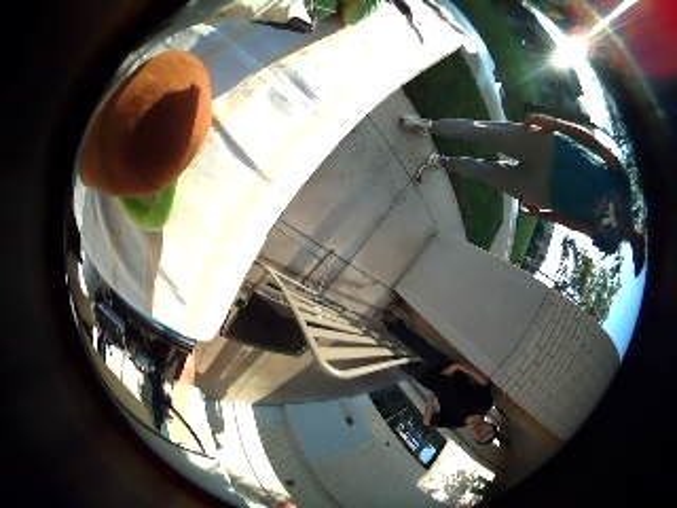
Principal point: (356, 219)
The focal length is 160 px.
Straight-line distance, the spot at pixel <390, 301> to the spot at pixel <483, 314>, in cm? Return JSON.
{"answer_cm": 93.7}

distance camera the spot at pixel <331, 350>
Measure in cm. Return JSON.
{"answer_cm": 19.3}

Which sits further from the lens, the spot at pixel <400, 276> or the spot at pixel <364, 274>? Return JSON.
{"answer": "spot at pixel <400, 276>"}

